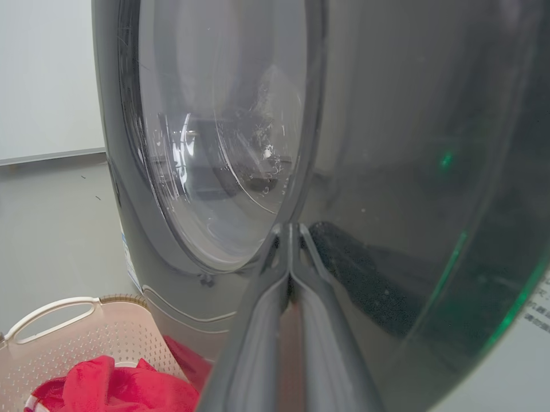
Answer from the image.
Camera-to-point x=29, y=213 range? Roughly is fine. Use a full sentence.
From the viewpoint of this photo, point x=29, y=213 is 0.78 m away.

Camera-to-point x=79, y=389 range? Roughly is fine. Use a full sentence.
From the viewpoint of this photo, point x=79, y=389 is 0.30 m away.

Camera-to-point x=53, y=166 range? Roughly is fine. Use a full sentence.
From the viewpoint of this photo, point x=53, y=166 is 1.10 m away.

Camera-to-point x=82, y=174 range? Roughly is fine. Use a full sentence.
From the viewpoint of this photo, point x=82, y=174 is 1.07 m away.

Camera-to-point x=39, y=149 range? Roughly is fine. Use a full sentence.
From the viewpoint of this photo, point x=39, y=149 is 0.90 m away.

